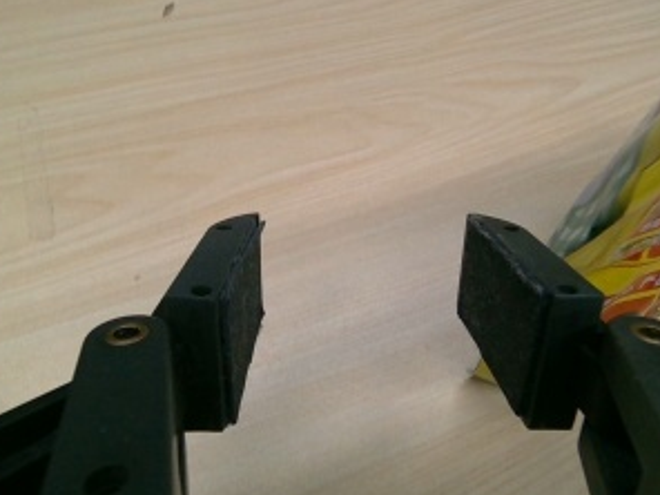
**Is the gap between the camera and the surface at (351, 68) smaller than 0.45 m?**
yes

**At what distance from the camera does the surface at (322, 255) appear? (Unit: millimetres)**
184 mm

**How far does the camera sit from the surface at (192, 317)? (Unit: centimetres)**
7.8 cm

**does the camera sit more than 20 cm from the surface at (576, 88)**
yes

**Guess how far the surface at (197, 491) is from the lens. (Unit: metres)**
0.134 m

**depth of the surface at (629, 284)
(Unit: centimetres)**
12.2 cm

